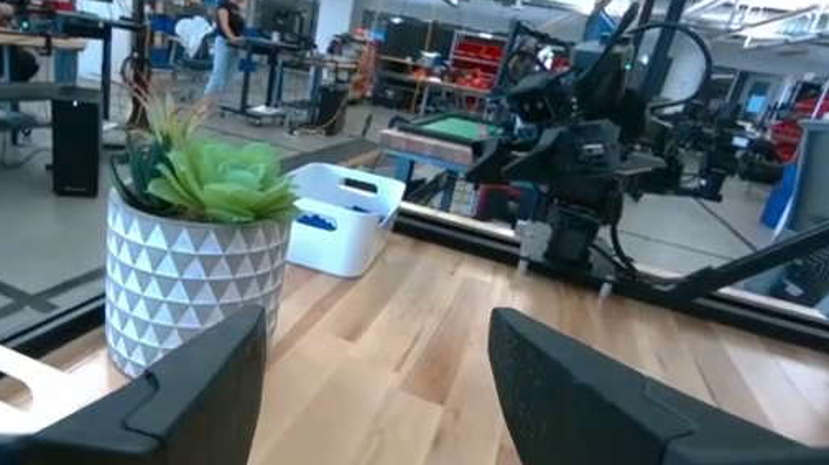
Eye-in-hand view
The approach depth from the fingertips to the potted plant located at (x=201, y=209) is about 0.23 m.
For alignment with the potted plant located at (x=201, y=209), the direction of travel is left.
